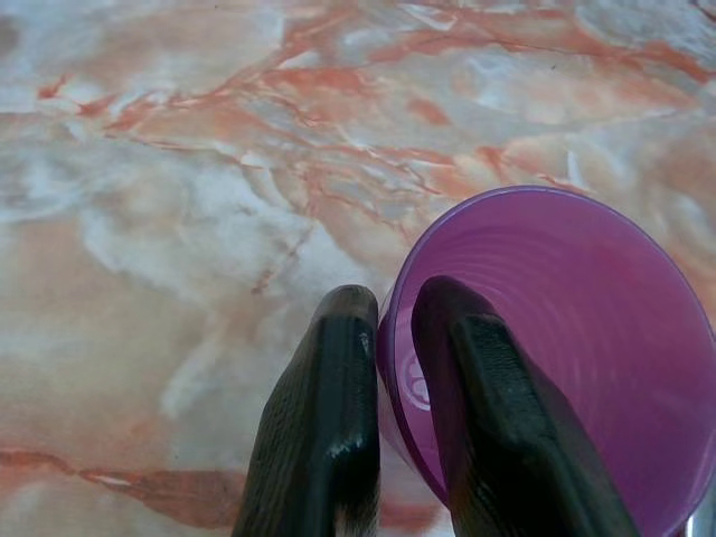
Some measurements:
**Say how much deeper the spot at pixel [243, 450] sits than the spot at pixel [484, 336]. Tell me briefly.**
Around 7.6 cm, I think.

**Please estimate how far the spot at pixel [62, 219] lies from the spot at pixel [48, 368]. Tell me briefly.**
About 6.2 cm.

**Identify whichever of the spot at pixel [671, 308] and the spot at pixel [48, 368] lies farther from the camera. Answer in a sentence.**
The spot at pixel [48, 368] is farther.

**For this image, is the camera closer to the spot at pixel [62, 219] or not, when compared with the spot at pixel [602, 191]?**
Yes.

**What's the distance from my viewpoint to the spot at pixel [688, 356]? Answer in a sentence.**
The spot at pixel [688, 356] sits about 10.5 cm away.

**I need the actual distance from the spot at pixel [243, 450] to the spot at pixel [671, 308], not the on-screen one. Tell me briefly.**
About 12.8 cm.

